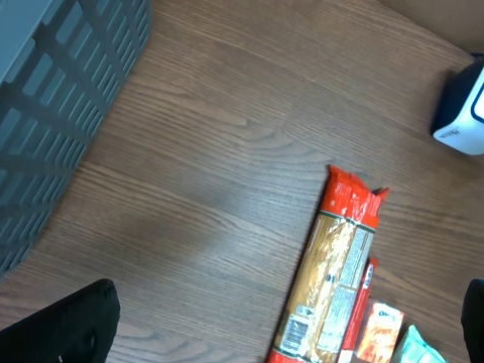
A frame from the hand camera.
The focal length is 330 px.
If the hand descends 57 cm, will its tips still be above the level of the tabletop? No.
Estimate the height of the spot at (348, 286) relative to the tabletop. 3.3 cm.
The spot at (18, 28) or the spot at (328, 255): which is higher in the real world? The spot at (18, 28).
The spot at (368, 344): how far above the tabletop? 2.6 cm.
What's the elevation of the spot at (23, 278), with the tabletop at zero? 0.0 cm.
